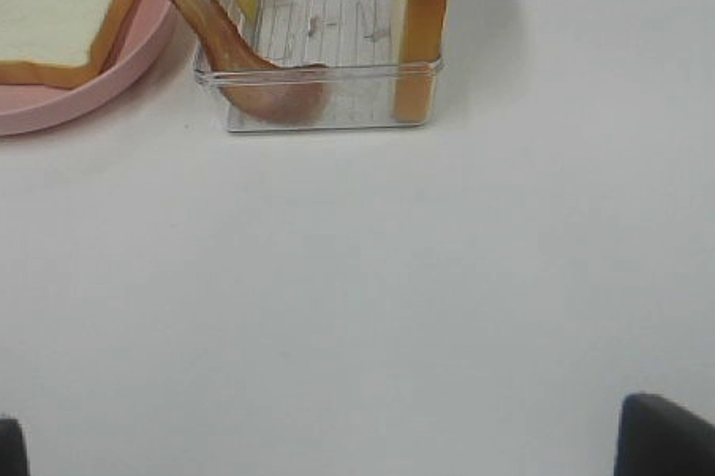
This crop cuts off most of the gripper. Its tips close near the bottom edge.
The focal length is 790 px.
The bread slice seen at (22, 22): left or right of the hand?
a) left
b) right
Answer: a)
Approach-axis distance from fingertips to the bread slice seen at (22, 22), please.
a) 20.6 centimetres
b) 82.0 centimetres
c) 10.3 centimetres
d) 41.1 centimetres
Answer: d)
